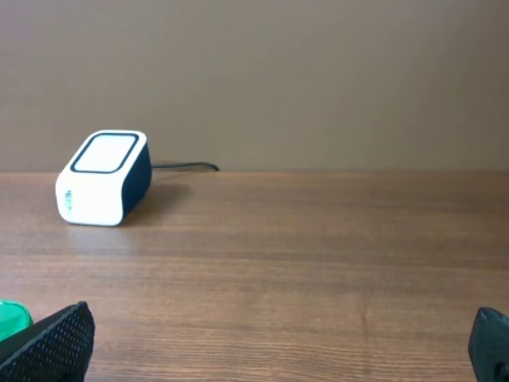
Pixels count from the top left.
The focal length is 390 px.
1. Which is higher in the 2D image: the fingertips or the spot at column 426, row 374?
the fingertips
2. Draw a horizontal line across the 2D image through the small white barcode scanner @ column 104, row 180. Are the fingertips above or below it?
below
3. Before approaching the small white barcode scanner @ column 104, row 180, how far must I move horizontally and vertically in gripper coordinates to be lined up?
left 8.6 inches, down 5.0 inches
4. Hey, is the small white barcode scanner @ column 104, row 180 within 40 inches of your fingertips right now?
yes
